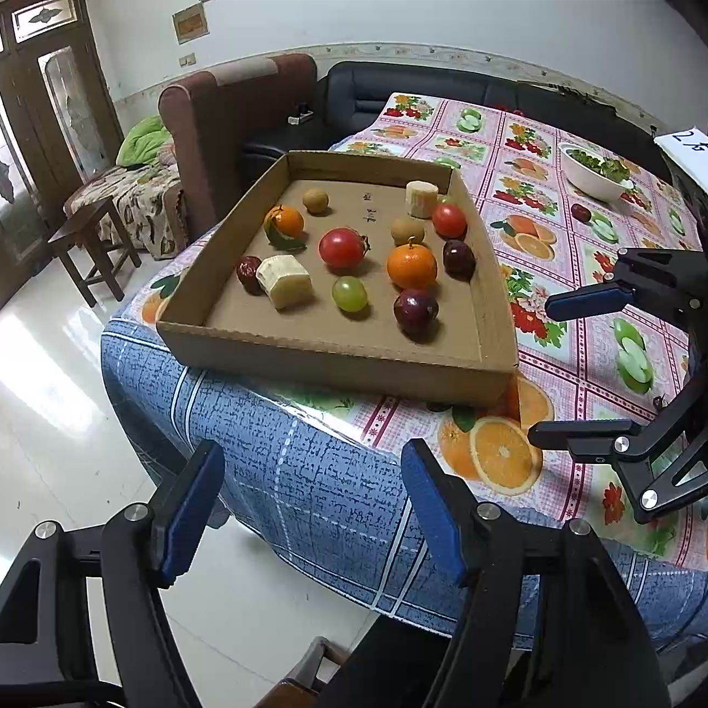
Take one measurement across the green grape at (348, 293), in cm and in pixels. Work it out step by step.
Physical size ≈ 2.5 cm
Endpoints: (341, 277), (357, 311)
Size in the image = √((357 - 341)² + (311 - 277)²) = 38 px
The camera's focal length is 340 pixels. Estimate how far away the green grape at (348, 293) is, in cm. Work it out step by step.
Depth = focal length × physical size / size in the image = 340 × 2.5 / 38 = 22.4 cm
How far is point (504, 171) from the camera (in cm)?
39.5
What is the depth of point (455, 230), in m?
0.27
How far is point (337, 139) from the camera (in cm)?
140.2
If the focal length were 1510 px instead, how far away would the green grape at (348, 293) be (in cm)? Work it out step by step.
Depth = focal length × physical size / size in the image = 1510 × 2.5 / 38 = 99.3 cm
